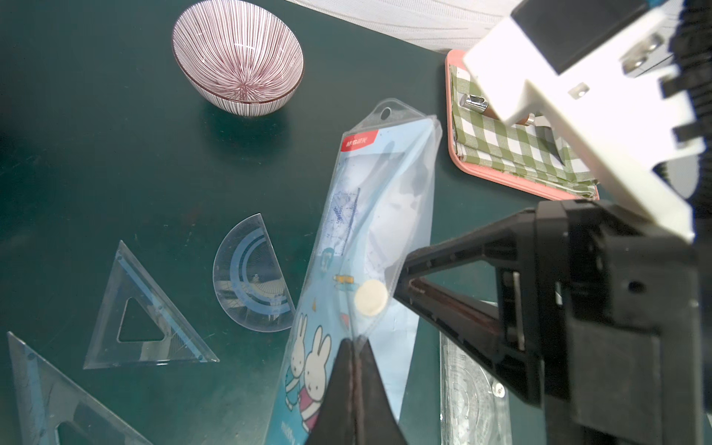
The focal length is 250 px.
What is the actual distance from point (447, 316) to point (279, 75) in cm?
27.5

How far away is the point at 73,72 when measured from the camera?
0.759ft

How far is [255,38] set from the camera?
266mm

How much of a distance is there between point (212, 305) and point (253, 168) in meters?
0.128

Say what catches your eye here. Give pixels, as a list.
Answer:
- ruler (343, 222)

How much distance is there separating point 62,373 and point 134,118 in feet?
0.658

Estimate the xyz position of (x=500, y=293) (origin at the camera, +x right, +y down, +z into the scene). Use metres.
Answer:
(0.065, 0.032, 0.109)

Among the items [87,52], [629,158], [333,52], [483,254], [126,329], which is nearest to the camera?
[629,158]

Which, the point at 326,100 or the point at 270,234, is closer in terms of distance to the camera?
the point at 270,234

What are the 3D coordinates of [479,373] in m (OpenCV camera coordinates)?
(0.139, 0.162, 0.271)

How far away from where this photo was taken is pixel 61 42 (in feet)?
0.771

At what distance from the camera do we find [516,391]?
101mm

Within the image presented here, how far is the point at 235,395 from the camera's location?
0.200 metres

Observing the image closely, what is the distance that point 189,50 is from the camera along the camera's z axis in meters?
0.230

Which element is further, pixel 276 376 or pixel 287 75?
pixel 287 75

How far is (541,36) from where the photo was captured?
6.7 cm

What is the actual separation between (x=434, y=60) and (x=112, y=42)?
1.382 ft

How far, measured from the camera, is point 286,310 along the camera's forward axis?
23.0cm
